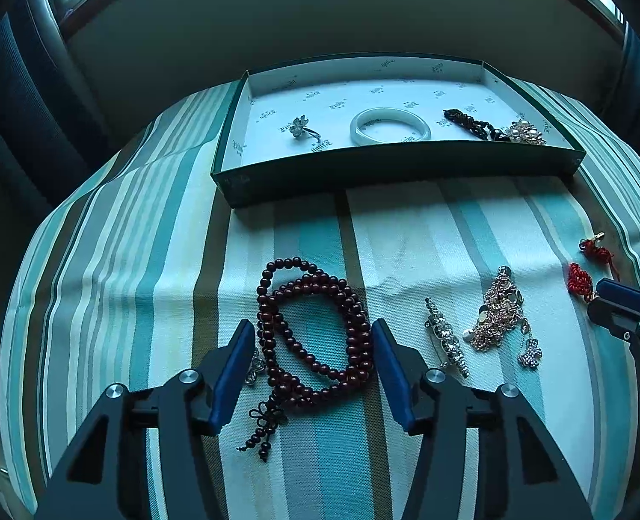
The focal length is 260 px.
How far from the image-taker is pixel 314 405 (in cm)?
10.7

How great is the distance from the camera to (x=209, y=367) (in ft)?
0.256

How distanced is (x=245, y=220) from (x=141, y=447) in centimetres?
14.5

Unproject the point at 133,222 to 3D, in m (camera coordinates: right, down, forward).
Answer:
(-0.164, -0.034, 0.187)

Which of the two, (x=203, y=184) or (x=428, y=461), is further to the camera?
(x=203, y=184)

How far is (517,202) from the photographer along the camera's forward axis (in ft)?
0.496

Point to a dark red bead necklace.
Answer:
(313,326)

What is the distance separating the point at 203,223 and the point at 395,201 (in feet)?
0.432

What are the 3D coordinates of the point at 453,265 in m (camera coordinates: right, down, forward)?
(0.075, 0.003, 0.133)

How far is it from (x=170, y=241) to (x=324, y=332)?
128 millimetres

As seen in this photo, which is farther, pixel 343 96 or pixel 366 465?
pixel 343 96

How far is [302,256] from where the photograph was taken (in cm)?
14.8

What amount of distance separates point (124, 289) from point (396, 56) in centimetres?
37.3

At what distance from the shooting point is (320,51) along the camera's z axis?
1.621 feet

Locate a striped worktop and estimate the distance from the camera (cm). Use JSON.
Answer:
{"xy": [399, 240], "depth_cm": 14.6}

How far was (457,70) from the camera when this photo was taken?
0.813 ft

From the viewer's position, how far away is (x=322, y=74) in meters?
0.260

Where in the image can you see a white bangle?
(388,127)

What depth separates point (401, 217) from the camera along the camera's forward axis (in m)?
0.154

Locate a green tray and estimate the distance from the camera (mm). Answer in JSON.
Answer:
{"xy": [391, 164], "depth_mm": 153}

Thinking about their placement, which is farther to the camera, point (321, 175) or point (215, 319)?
point (321, 175)
